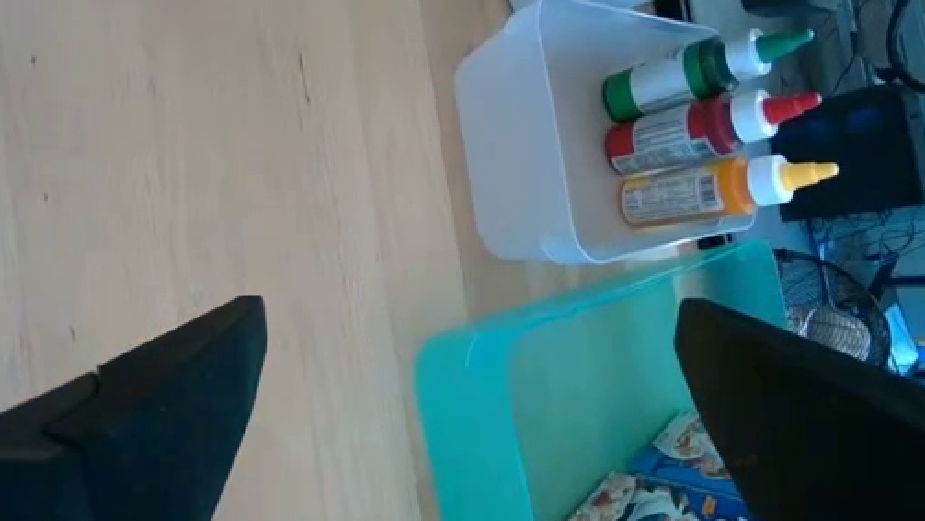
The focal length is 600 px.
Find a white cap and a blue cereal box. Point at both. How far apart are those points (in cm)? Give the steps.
White cap: at (749, 118), depth ≈ 32.5 cm
Blue cereal box: at (679, 459), depth ≈ 35.2 cm
Offset across the image ≈ 19.9 cm
Depth offset = 35.2 − 32.5 = 2.7 cm
Straight-line distance = √(offset across the image² + depth offset²) = √(19.9² + 2.7²) = 20.1 cm
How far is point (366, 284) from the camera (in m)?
0.270
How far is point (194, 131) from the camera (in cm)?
23.1
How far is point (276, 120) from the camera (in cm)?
25.3
